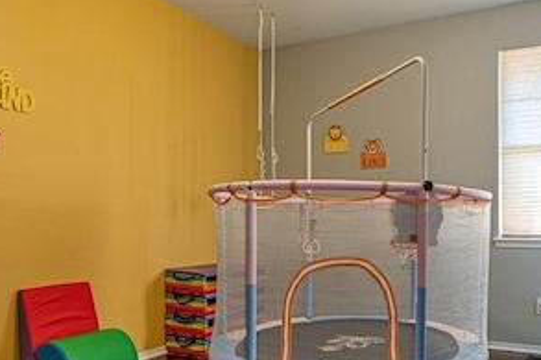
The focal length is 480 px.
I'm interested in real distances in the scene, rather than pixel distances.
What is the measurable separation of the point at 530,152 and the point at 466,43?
1031 millimetres

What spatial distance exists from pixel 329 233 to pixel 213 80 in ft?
8.71

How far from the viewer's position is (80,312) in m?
3.33

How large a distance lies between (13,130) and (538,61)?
11.4ft

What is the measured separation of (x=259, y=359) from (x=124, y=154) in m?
2.16

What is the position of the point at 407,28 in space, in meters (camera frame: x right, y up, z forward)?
(1.18, 1.27, 4.11)

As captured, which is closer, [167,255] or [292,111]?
[167,255]

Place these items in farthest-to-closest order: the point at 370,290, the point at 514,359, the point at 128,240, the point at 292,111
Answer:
the point at 292,111 → the point at 128,240 → the point at 514,359 → the point at 370,290

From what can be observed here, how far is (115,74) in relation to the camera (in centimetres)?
384

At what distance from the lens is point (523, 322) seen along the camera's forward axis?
127 inches

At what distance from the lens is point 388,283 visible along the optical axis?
2.04m

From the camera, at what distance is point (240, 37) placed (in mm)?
4810

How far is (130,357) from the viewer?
3.07m

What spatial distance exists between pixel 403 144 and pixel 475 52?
3.04 ft

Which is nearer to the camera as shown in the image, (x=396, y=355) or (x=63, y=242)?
(x=396, y=355)

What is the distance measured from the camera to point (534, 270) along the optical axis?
3.22 metres

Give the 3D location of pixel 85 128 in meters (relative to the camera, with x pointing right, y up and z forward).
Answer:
(-1.14, 0.31, 3.64)

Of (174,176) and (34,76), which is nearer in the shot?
(34,76)

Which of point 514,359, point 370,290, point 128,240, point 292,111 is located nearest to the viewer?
point 370,290

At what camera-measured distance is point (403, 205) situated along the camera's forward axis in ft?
6.62

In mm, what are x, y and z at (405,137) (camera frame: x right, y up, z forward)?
(1162, 362, 4042)

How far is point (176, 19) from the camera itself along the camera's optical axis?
4.32 m

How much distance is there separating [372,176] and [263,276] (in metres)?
2.22
